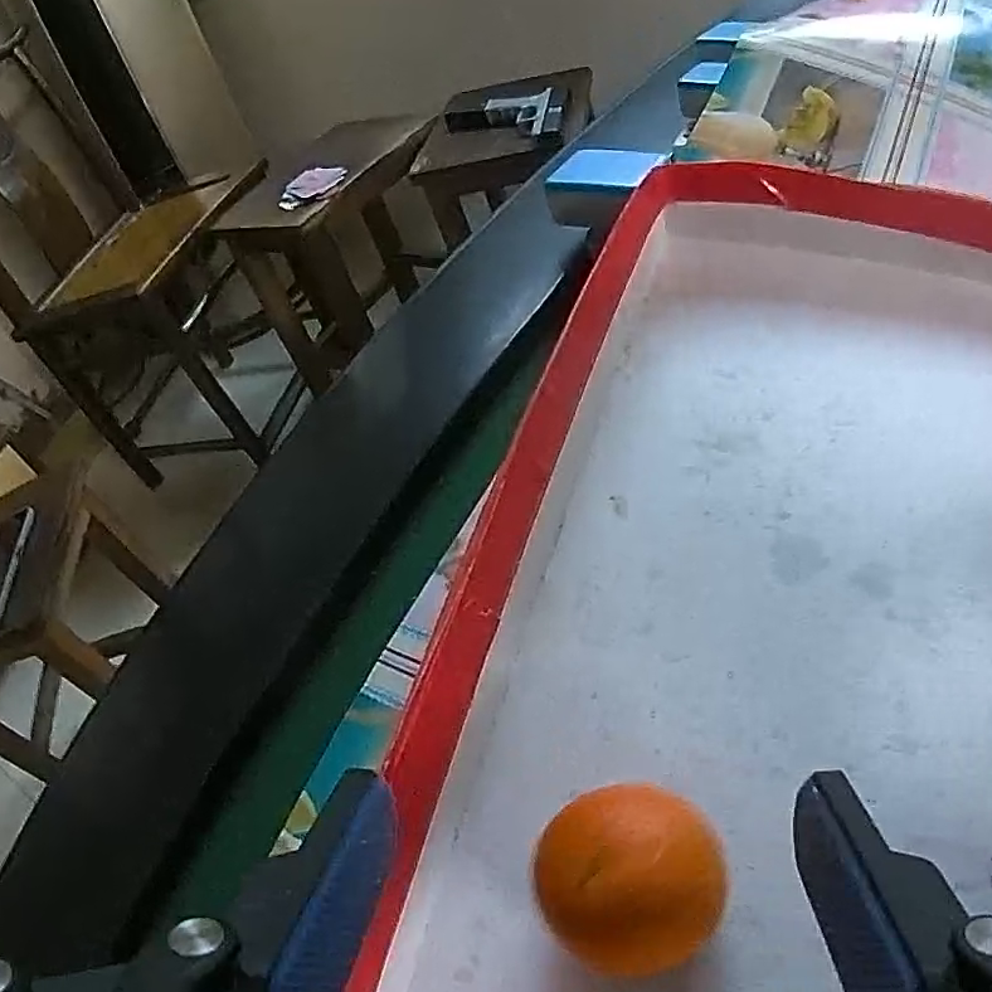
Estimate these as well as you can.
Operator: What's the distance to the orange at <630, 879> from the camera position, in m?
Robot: 0.115 m.
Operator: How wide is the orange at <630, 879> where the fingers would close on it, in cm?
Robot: 3.2 cm.
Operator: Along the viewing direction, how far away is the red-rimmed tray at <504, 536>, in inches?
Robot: 6.5 in.
